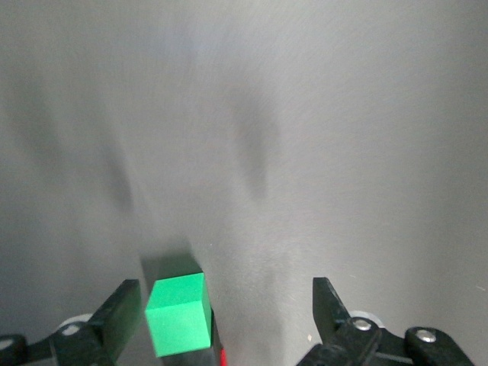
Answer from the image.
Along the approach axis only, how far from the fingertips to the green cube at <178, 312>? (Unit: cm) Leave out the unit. 2.4
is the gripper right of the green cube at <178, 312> yes
